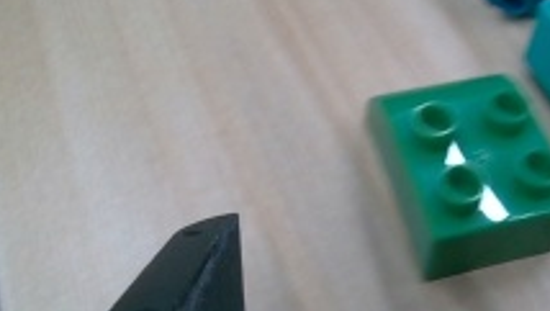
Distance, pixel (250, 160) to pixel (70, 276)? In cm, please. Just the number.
4.7
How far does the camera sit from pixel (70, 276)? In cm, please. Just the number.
12.6
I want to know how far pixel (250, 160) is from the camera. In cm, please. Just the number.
13.9
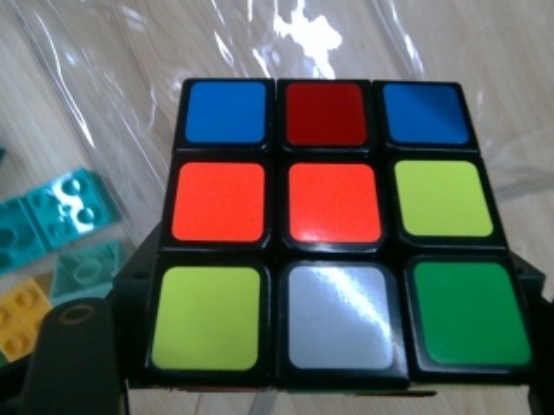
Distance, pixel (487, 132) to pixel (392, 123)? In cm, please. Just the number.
20.0
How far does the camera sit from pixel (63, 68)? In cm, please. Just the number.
20.6
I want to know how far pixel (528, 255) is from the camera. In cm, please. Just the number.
24.6
